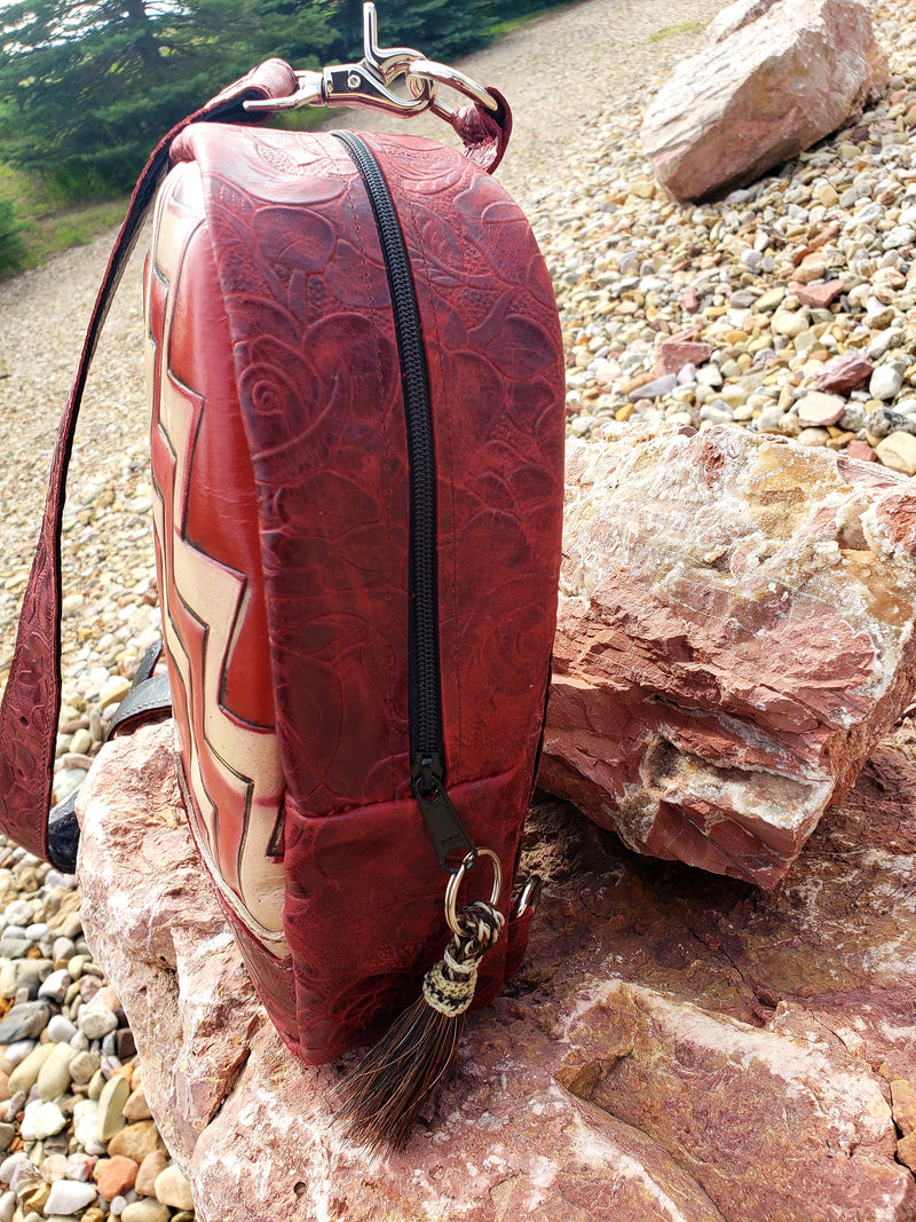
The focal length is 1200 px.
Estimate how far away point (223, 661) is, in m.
0.379
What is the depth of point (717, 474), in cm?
53.1
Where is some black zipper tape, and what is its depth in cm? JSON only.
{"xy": [424, 523], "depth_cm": 37.0}
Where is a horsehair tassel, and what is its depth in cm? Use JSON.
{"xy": [418, 1038], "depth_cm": 42.6}
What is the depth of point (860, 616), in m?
0.466
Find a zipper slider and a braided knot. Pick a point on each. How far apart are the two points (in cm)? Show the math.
Zipper slider: at (440, 812), depth ~ 40.1 cm
Braided knot: at (462, 960), depth ~ 41.1 cm
Gap in the image plane ~ 5.3 cm
Depth gap = 41.1 - 40.1 = 1.0 cm
Distance = sqrt(gap in the image plane**2 + depth gap**2) = sqrt(5.3**2 + 1.0**2) = 5.4 cm
